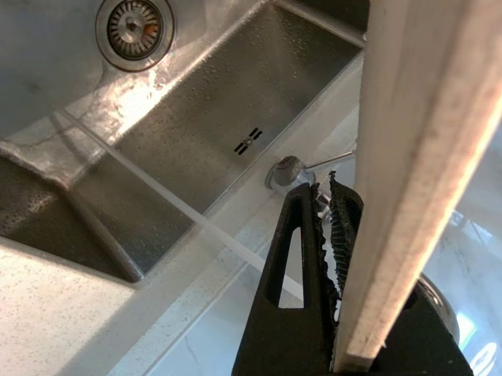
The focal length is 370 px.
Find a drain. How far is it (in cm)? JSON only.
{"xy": [134, 26], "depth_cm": 49.8}
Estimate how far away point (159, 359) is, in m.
0.551
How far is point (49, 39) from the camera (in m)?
0.432
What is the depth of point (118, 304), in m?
0.464
